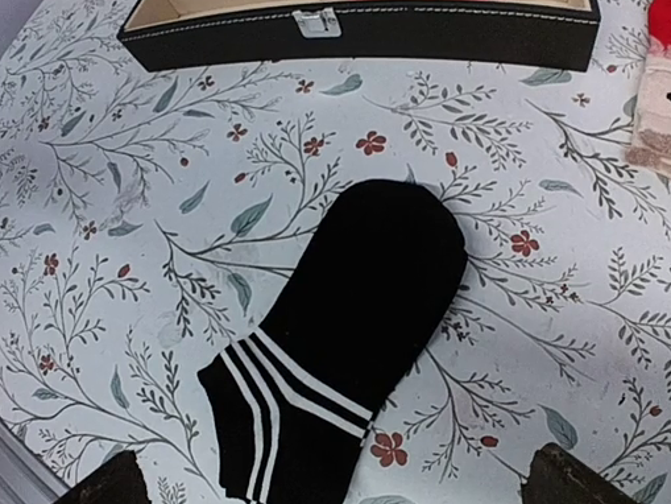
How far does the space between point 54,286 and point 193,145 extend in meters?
0.150

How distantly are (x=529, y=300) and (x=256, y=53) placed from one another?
9.56 inches

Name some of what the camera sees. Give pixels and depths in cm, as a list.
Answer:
- compartment box [437, 36]: 24.6 cm
- table [79, 201]: 31.2 cm

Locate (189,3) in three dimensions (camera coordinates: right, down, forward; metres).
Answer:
(-0.126, -0.214, 0.332)

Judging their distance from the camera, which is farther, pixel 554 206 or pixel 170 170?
pixel 170 170

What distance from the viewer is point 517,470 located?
18.3 centimetres

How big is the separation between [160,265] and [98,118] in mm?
170

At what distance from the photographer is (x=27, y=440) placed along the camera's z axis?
25.7 cm

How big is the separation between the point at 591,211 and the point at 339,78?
0.580 feet

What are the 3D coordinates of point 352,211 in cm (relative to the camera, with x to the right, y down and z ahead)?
(0.9, -2.1, 23.6)

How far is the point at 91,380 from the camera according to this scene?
0.258 meters

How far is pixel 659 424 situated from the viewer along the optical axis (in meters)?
0.169

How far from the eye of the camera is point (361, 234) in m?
0.230

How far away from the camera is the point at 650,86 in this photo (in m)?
0.209

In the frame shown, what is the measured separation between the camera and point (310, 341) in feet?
0.734

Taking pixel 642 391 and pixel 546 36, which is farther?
pixel 546 36

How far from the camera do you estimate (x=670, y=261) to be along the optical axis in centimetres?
19.2

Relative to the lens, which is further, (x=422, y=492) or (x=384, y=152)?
(x=384, y=152)
